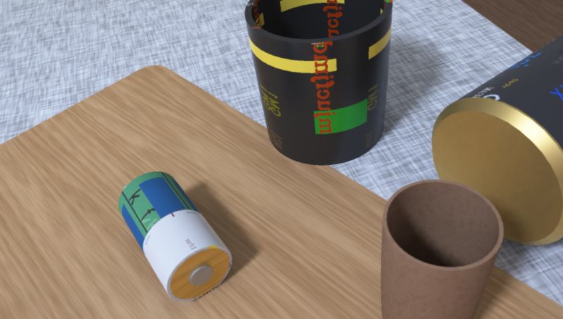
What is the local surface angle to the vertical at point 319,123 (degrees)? around 2 degrees
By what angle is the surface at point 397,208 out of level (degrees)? around 90 degrees
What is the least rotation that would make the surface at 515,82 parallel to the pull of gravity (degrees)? around 72 degrees
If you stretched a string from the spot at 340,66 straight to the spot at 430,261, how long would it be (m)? around 0.100 m
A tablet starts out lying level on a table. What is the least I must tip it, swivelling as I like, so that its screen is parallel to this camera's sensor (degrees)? around 46 degrees
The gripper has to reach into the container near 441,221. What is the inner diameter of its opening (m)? around 0.037 m
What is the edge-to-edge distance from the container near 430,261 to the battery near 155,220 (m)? around 0.069 m
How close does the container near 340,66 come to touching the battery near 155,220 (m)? around 0.064 m
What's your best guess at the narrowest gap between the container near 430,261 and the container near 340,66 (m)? around 0.080 m
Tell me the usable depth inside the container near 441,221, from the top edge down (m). around 0.061 m
